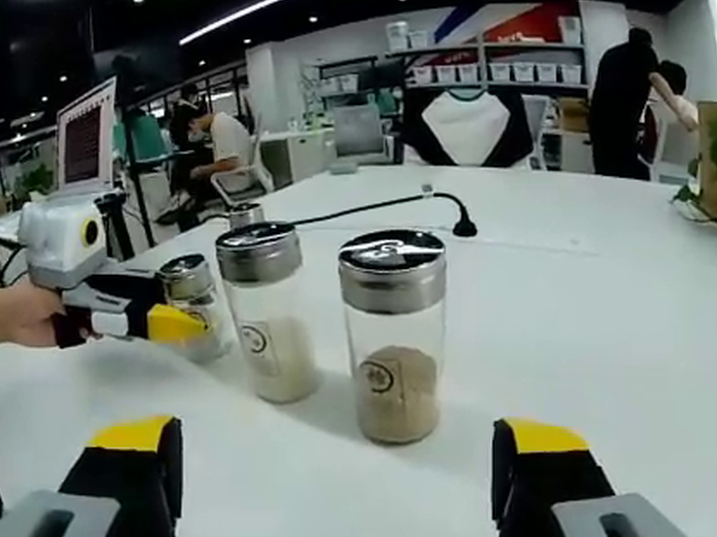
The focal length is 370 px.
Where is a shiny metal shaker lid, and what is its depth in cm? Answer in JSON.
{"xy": [393, 270], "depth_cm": 15.6}
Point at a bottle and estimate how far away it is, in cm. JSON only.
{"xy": [189, 282], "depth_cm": 27.5}
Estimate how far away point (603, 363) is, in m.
0.223
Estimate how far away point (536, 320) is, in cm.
29.6
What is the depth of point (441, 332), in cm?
18.0
